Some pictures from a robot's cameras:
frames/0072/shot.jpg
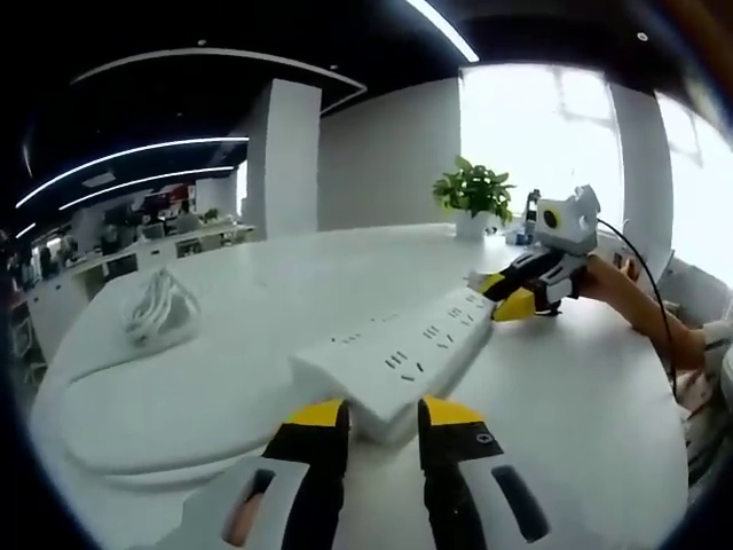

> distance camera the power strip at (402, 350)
Roughly 151 mm.
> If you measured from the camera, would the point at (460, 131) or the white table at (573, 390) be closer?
The white table at (573, 390) is closer.
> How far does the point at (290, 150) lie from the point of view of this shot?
2373 mm or so.
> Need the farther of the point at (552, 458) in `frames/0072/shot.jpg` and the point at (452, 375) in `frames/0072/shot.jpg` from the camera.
The point at (452, 375) in `frames/0072/shot.jpg` is the farther one.
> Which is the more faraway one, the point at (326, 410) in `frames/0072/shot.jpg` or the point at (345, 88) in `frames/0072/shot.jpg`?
The farther one is the point at (345, 88) in `frames/0072/shot.jpg`.
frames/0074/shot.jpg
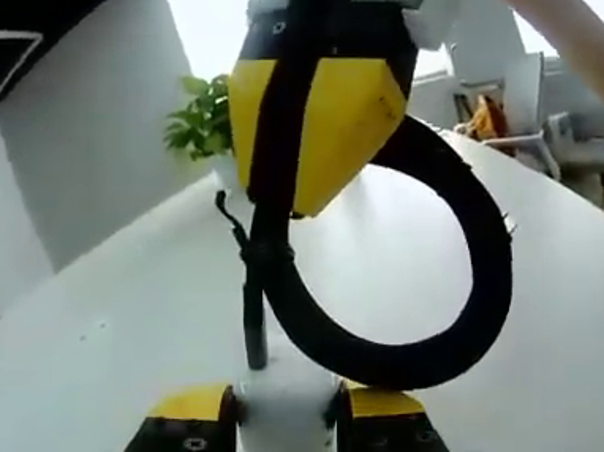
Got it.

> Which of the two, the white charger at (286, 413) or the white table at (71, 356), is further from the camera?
The farther one is the white table.
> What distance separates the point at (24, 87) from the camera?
2100 mm.
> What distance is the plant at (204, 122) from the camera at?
About 853 mm.
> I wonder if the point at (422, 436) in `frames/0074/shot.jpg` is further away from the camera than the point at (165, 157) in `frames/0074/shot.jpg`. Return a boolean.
False
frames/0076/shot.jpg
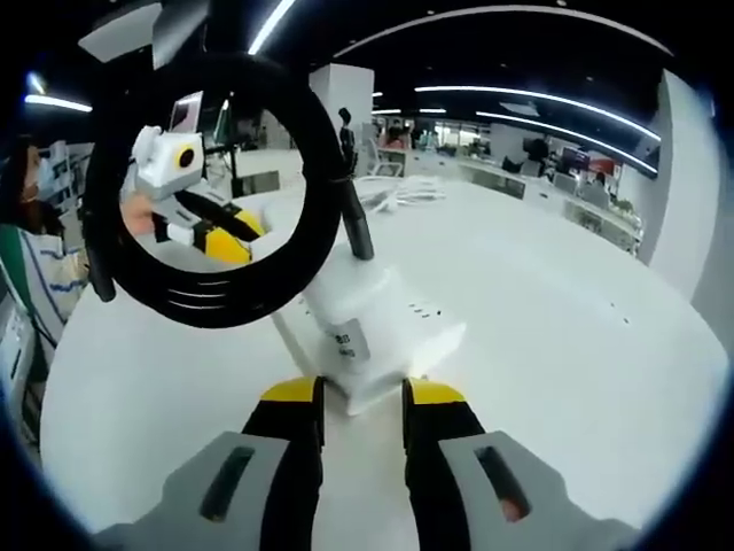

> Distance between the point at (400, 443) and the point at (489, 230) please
~393 mm
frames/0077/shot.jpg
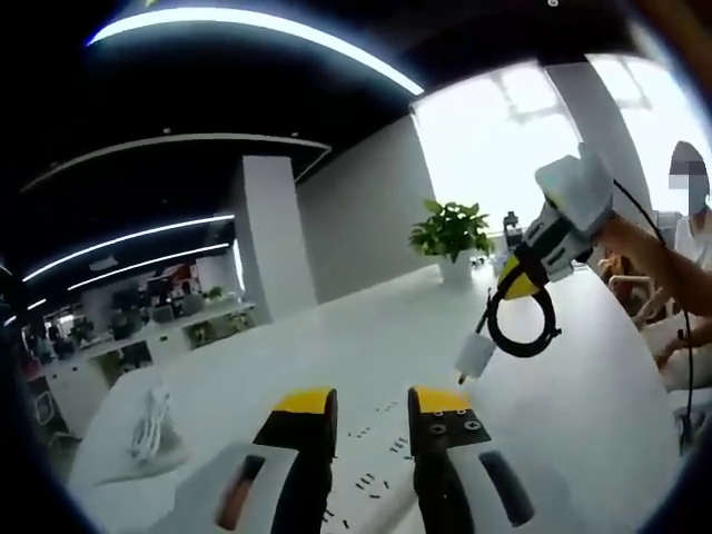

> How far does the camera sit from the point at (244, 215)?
Its depth is about 2573 mm.
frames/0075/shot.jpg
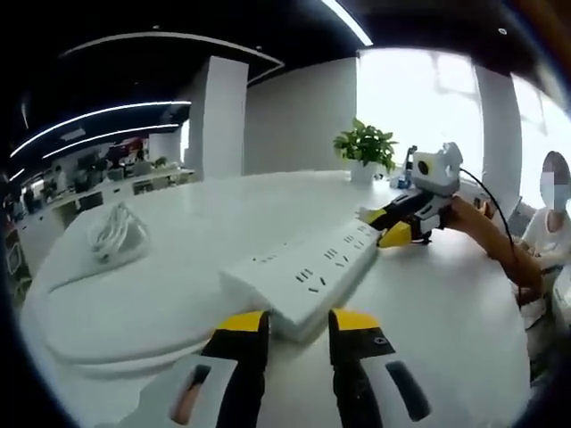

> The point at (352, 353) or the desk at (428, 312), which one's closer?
The point at (352, 353) is closer.
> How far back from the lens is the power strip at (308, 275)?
The power strip at (308, 275) sits about 148 mm away.
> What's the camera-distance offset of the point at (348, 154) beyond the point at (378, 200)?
436 mm more distance.
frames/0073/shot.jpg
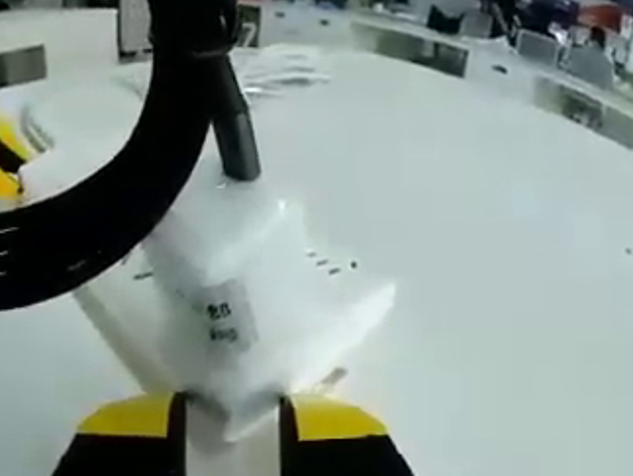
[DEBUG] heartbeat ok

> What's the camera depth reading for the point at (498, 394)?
Around 157 mm.
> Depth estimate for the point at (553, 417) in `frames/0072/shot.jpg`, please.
The camera is 117 mm from the point at (553, 417) in `frames/0072/shot.jpg`.
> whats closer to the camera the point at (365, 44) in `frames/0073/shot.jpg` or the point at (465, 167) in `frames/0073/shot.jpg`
Looks like the point at (465, 167) in `frames/0073/shot.jpg`.
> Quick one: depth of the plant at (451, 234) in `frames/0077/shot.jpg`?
The camera is 899 mm from the plant at (451, 234) in `frames/0077/shot.jpg`.
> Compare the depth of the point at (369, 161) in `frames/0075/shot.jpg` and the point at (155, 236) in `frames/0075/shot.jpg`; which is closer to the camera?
The point at (155, 236) in `frames/0075/shot.jpg` is the nearer one.
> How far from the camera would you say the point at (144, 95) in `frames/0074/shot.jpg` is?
Maybe 2167 mm.
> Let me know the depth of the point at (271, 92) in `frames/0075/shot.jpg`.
Approximately 2682 mm.
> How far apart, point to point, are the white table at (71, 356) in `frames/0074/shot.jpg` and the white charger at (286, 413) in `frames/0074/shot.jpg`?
Looks like 362 mm.
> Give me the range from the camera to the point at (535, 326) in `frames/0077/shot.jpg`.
I'd say 351 mm.
